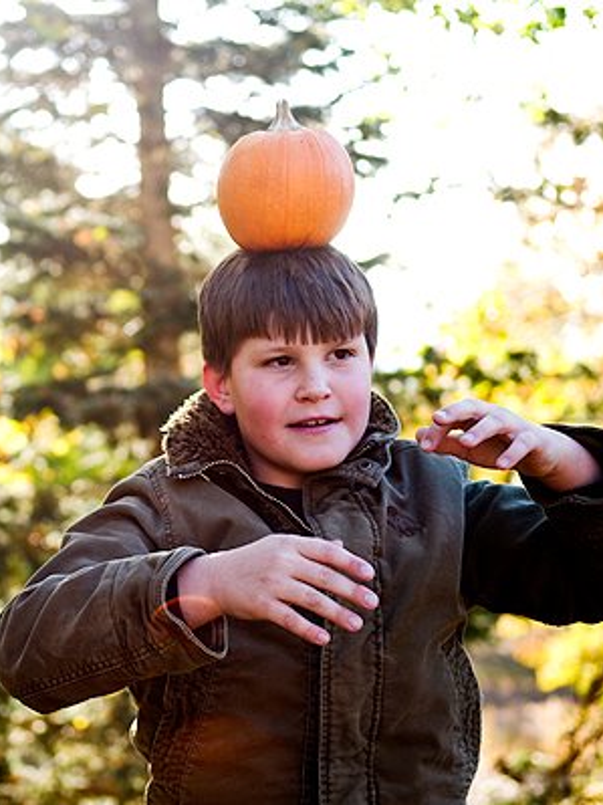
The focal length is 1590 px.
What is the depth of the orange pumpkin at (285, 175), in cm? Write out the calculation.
Edges: (285, 100), (285, 250)
Real size ≈ 23.4 cm
Size in pixels = 250 − 100 = 150 px
Distance = focal length × real size ÷ size in pixels = 1590 × 23.4 ÷ 150 = 248.0 cm
